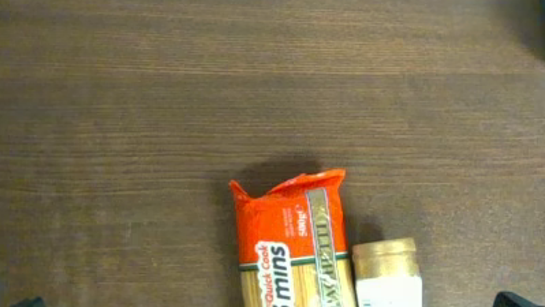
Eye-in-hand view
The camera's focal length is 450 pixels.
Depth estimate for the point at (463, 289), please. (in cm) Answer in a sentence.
The point at (463, 289) has a depth from the camera of 36.3 centimeters.
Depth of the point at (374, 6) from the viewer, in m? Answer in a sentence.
In camera coordinates, the point at (374, 6) has a depth of 0.432 meters.
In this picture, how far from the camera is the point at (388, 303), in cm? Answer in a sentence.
In this image, the depth of the point at (388, 303) is roughly 31.9 centimeters.
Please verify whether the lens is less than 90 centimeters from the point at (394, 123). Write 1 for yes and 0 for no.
1
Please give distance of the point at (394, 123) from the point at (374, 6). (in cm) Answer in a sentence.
Taking depth into account, the point at (394, 123) and the point at (374, 6) are 12.1 centimeters apart.
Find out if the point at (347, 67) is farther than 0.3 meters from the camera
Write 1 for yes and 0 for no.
1
